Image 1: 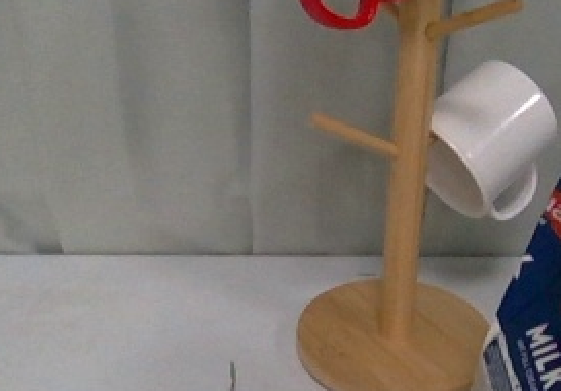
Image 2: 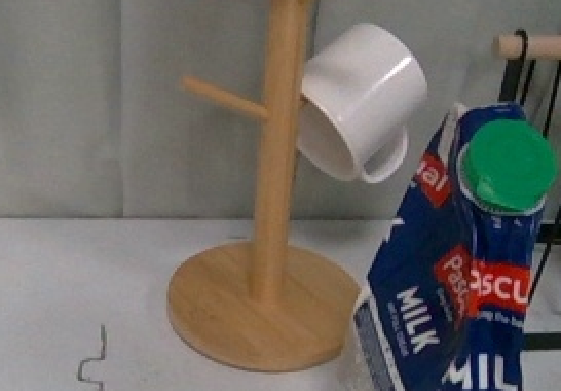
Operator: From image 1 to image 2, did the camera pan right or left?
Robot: right
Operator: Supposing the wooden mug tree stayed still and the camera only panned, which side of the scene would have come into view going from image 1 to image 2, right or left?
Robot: right
